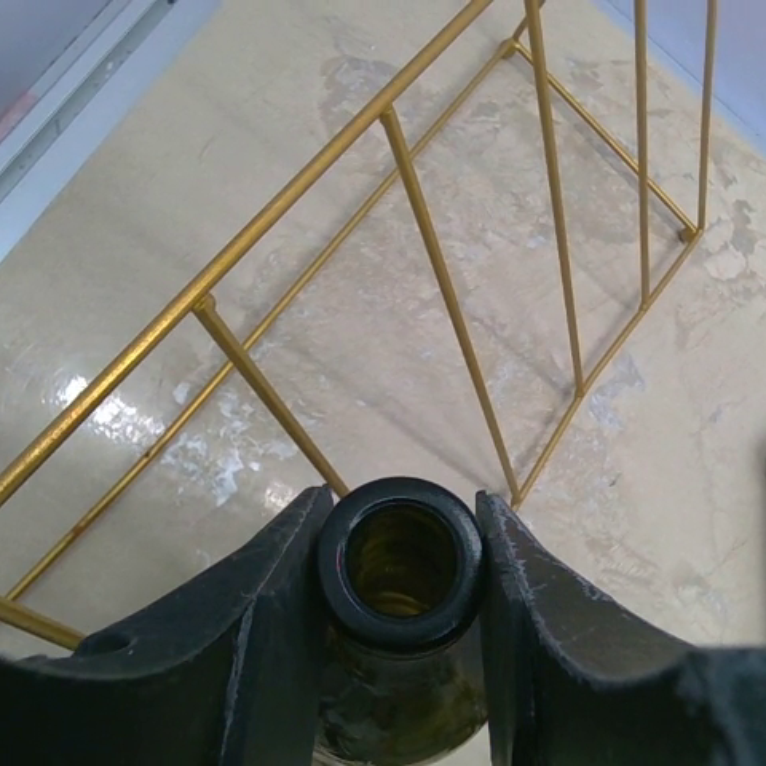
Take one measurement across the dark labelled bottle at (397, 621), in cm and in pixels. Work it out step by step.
Actual size: about 2.4 cm
Edge pixels: (332, 621), (474, 622)
Size in the image = sqrt((474 - 332)^2 + (622 - 621)^2) = 142 px
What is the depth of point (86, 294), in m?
0.357
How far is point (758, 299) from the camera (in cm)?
54.6
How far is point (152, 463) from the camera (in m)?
0.356
